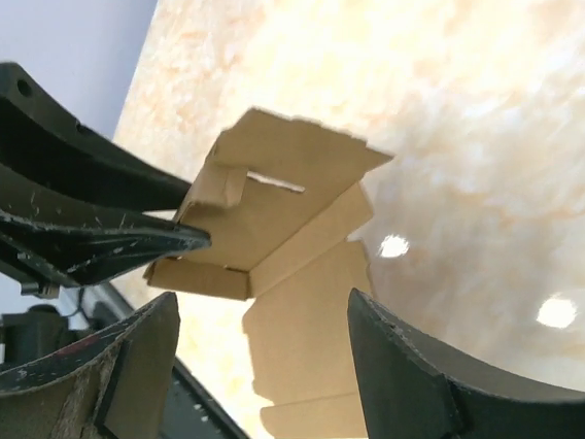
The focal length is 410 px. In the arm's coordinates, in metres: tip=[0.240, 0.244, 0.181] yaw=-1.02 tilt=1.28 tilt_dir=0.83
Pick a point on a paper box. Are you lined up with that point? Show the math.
Paper box: at (274, 196)
Where the gripper would land, going straight down: (434, 330)
Gap right in the image ≈ -0.039 m
Gap up in the image ≈ 0.070 m
Image right, in the arm's axes = (cos(yaw), sin(yaw)) = (cos(-1.02), sin(-1.02)) = (0.523, -0.852)
Image up, in the arm's axes = (-sin(yaw), cos(yaw)) = (0.852, 0.523)
Move = gap right · image right + gap up · image up = -0.039 · (0.523, -0.852) + 0.070 · (0.852, 0.523) = (0.039, 0.070) m
New position = tip + move = (0.240, 0.244) + (0.039, 0.070) = (0.279, 0.314) m
Length of the move = √(0.039² + 0.070²) = 0.080 m
Lined up (within 0.02 m)? 0.080 ≥ 0.02, so no
